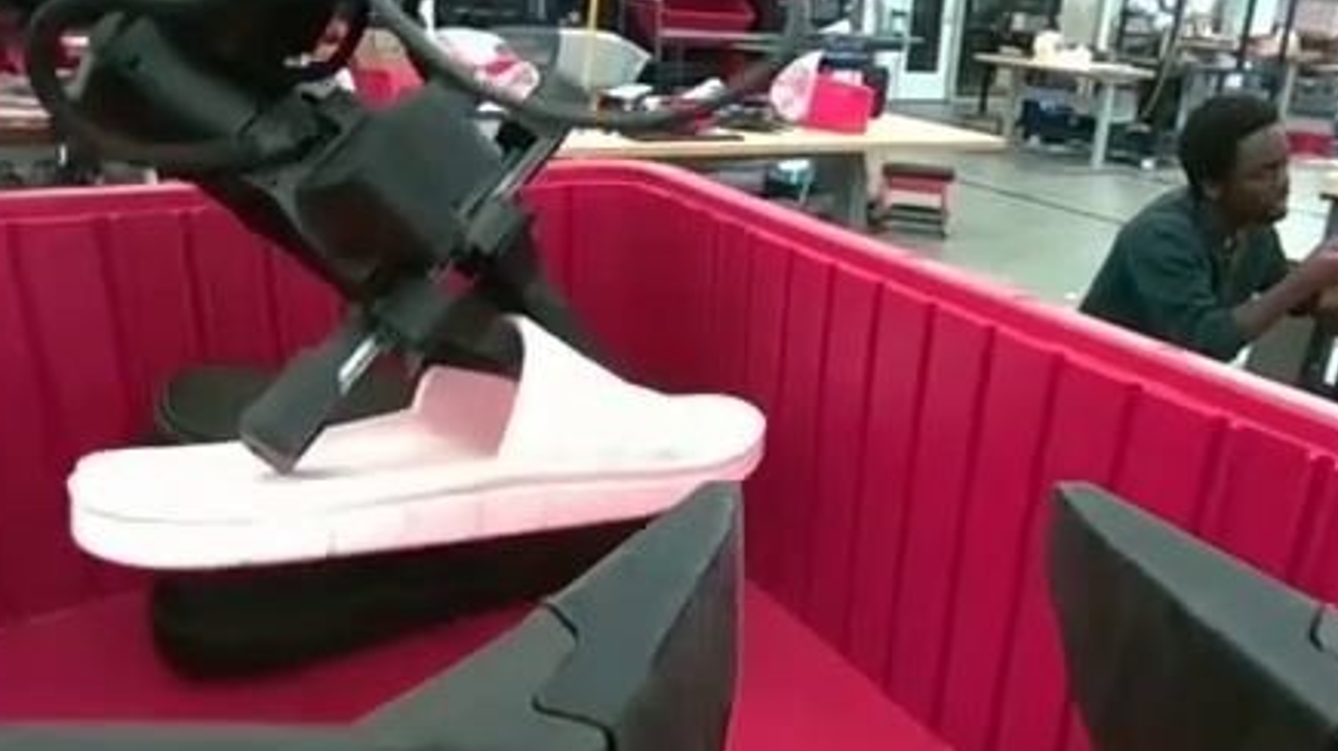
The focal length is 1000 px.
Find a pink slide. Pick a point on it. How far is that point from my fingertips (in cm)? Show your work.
Where the fingertips would meet: pixel (895, 517), depth ≈ 10.9 cm
Pink slide: pixel (552, 450), depth ≈ 37.7 cm
Forward = object depth - fingertip depth = 37.7 - 10.9 = 26.8 cm
Right of the fingertips ≈ -10.4 cm
Down from the fingertips ≈ 2.1 cm
Total distance = √(forward² + right² + down²) = √(26.8² + (-10.4)² + 2.1²) = 28.8 cm
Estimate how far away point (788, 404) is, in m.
0.466
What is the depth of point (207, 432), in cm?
40.5
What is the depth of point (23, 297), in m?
0.405
